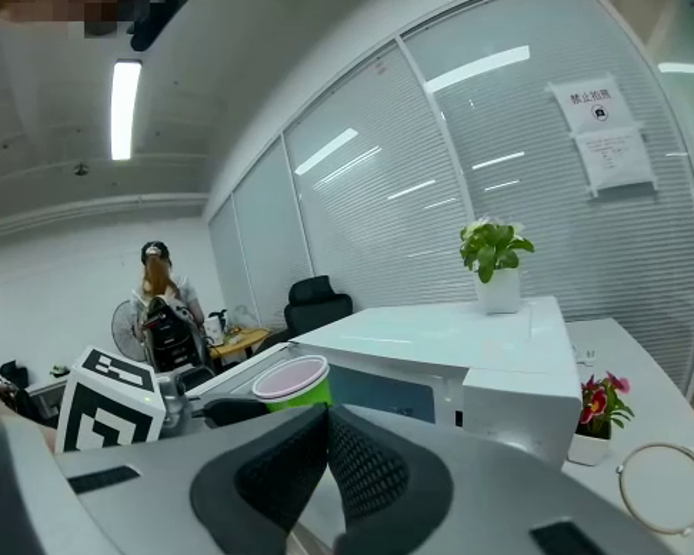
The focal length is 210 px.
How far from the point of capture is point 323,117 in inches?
53.31

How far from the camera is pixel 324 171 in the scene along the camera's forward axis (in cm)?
143.0

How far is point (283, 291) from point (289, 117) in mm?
1525

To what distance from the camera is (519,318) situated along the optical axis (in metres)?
0.26

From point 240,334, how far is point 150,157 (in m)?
2.63

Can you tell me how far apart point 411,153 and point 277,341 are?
1.49 meters

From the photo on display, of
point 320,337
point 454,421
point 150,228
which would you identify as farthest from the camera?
point 150,228

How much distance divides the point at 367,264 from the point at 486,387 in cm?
120.0

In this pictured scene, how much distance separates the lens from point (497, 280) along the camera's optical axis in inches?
10.81

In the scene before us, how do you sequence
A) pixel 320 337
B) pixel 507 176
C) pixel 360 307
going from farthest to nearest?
pixel 360 307 → pixel 507 176 → pixel 320 337

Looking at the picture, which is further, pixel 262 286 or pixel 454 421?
pixel 262 286

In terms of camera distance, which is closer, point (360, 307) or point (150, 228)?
point (360, 307)

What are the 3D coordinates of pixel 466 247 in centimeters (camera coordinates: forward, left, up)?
(31.9, -18.6, 4.8)

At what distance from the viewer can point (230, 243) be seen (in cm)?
257.9

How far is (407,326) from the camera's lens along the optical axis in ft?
1.20

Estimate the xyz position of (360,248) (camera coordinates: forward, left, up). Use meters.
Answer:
(1.355, -0.086, 0.179)

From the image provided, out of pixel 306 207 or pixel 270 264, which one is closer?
pixel 306 207

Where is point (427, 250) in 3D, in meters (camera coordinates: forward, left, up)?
(1.092, -0.416, 0.142)

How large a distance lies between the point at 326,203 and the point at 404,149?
62.9 cm

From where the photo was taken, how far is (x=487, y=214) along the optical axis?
0.88 metres

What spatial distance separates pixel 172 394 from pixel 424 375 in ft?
0.82

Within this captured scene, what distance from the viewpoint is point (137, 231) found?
2413 mm

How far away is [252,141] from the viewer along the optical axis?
1.91 metres
